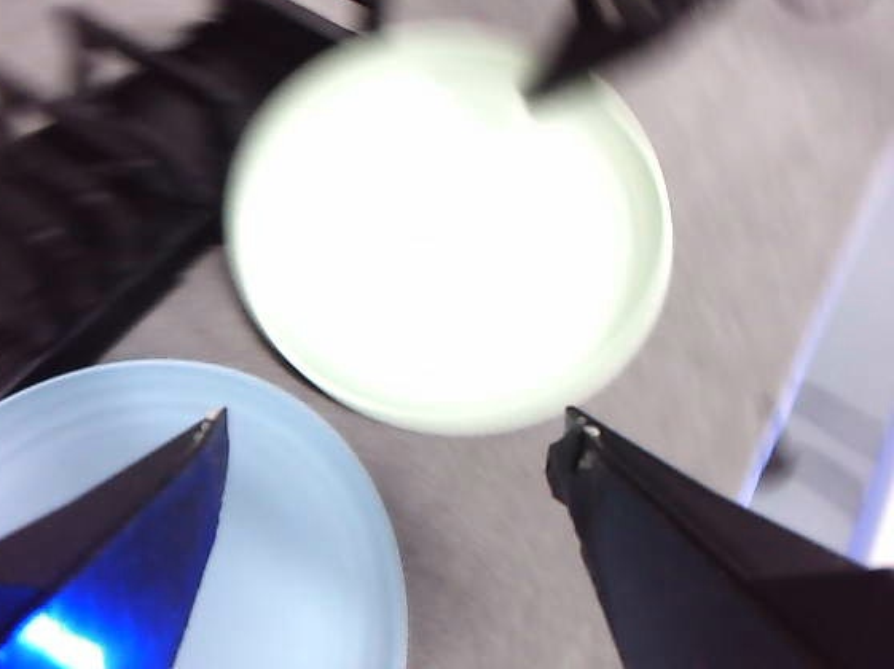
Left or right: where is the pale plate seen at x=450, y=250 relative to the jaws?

Right

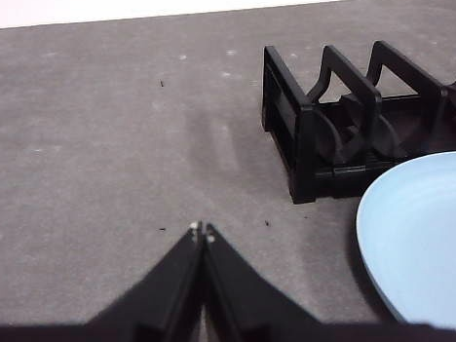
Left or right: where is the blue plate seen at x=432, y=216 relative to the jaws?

Right

